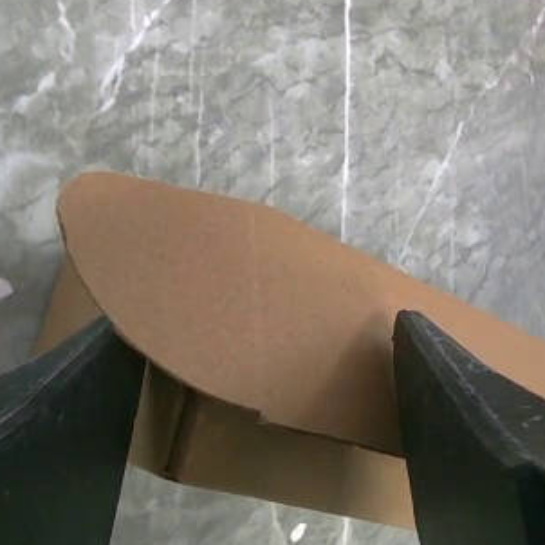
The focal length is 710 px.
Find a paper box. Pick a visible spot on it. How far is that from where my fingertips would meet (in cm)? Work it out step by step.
Where the fingertips would meet: pixel (267, 323), depth ≈ 14.9 cm
Paper box: pixel (258, 320), depth ≈ 14.2 cm
Ahead = object depth - fingertip depth = 14.2 - 14.9 = -0.7 cm
Right of the fingertips ≈ -0.1 cm
Down from the fingertips ≈ -0.1 cm
Straight-line distance = √(ahead² + right² + down²) = √((-0.7)² + (-0.1)² + (-0.1)²) = 0.7 cm
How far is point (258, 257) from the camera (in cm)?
15.0
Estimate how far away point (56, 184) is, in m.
0.217
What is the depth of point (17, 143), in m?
0.211
